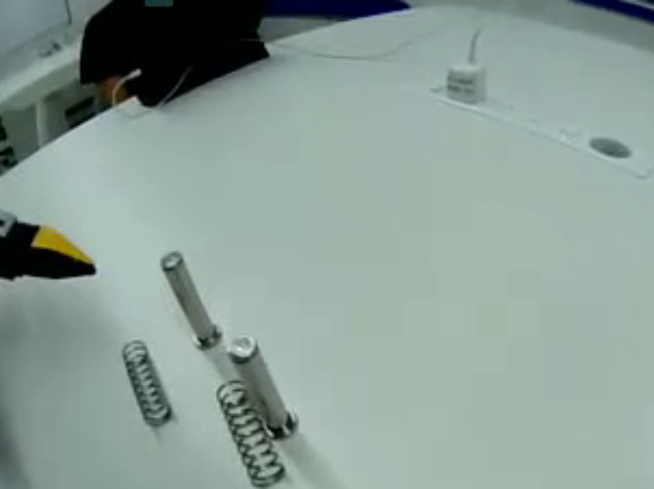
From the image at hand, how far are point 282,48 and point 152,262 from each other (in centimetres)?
58.4

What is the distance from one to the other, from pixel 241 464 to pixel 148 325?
118 millimetres

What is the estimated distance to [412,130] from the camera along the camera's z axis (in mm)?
416

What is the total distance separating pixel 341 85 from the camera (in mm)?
550

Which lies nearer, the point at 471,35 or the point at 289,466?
the point at 289,466

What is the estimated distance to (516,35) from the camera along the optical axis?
2.430 feet

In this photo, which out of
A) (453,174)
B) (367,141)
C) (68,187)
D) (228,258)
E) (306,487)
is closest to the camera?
(306,487)

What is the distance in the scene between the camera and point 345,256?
0.931 ft

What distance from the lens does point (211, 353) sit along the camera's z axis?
0.238m

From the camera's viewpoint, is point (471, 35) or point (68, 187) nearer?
point (68, 187)

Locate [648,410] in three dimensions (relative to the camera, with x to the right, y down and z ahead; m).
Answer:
(0.146, 0.074, 0.163)

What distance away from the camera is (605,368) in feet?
0.611

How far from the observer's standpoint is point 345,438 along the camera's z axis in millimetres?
186

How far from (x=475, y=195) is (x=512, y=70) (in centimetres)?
34.1

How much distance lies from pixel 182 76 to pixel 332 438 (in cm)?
61.6

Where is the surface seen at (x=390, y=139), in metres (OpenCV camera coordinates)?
(0.054, -0.096, 0.408)

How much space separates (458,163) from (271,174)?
154mm

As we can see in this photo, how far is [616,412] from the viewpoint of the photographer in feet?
0.547

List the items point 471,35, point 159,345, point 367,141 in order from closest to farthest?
point 159,345 → point 367,141 → point 471,35

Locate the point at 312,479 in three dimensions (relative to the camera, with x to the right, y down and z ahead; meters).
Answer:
(-0.010, 0.096, 0.173)

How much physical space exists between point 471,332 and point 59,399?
0.796 ft

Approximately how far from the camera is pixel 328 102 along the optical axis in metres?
0.505

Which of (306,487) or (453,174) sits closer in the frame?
(306,487)
